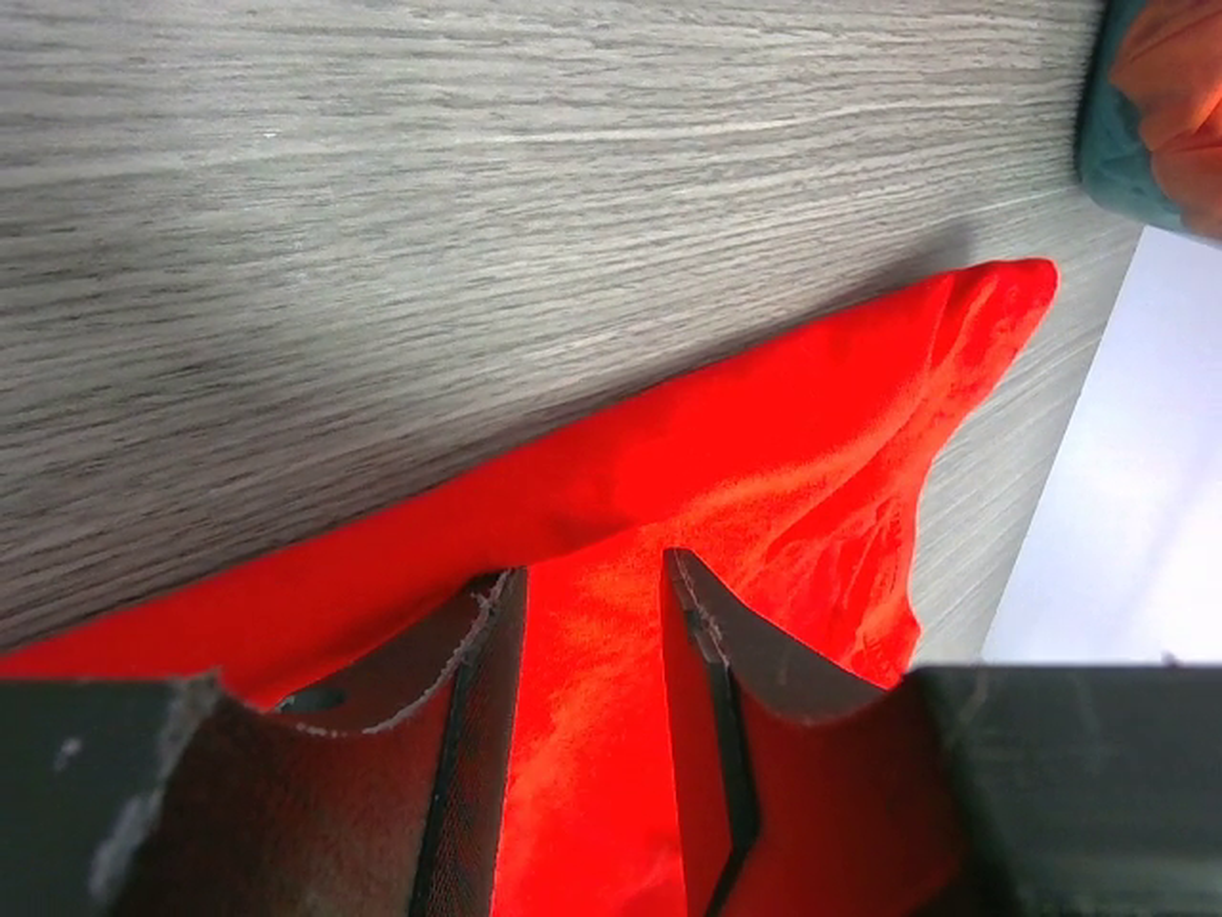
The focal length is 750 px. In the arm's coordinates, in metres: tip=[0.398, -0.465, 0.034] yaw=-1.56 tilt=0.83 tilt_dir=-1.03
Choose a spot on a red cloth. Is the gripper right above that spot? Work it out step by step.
Red cloth: at (778, 459)
Spot straight below the gripper: (592, 552)
Error right in the image ≈ 0.052 m
Error up in the image ≈ 0.005 m
Image right, in the arm's axes = (cos(yaw), sin(yaw)) = (cos(-1.56), sin(-1.56)) = (0.011, -1.000)
Image up, in the arm's axes = (-sin(yaw), cos(yaw)) = (1.000, 0.011)
Move = error right × image right + error up × image up = 0.052 × (0.011, -1.000) + 0.005 × (1.000, 0.011) = (0.006, -0.052) m
Target = tip + move = (0.398, -0.465) + (0.006, -0.052) = (0.404, -0.517) m
Length of the move = √(0.006² + (-0.052)²) = 0.052 m
Lined up (within 0.02 m)? 0.052 ≥ 0.02, so no
